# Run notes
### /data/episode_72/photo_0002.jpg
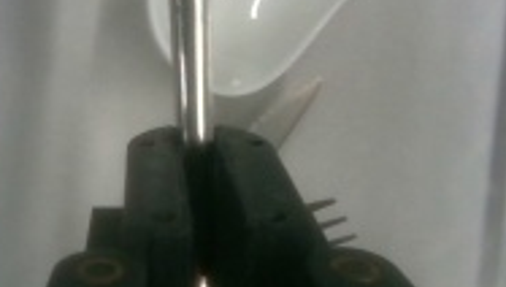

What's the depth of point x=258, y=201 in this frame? The depth is 77 millimetres.
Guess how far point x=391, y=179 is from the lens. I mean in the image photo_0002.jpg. About 188 millimetres from the camera.
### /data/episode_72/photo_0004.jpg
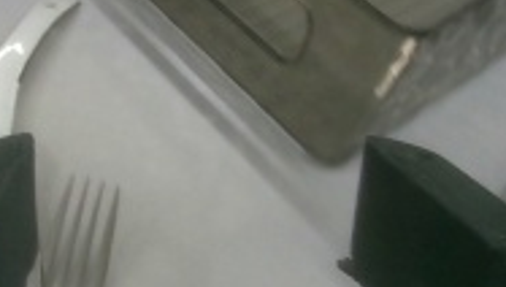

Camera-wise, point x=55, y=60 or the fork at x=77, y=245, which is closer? Pretty sure it's the fork at x=77, y=245.
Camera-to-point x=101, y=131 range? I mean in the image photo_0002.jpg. 149 millimetres, roughly.
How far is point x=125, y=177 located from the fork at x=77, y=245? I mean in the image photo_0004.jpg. ~35 millimetres
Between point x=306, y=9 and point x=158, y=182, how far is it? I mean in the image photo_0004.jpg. About 85 millimetres.
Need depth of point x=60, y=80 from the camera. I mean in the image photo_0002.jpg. 144 millimetres.
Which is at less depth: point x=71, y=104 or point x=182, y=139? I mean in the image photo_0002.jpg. It looks like point x=182, y=139 is nearer.
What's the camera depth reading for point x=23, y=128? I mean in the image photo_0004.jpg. Depth: 226 millimetres.
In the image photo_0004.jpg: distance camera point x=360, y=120 It's roughly 229 millimetres from the lens.
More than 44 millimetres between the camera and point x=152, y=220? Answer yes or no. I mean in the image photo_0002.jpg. Yes
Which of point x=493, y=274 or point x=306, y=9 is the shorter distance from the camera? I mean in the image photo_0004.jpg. Point x=493, y=274.
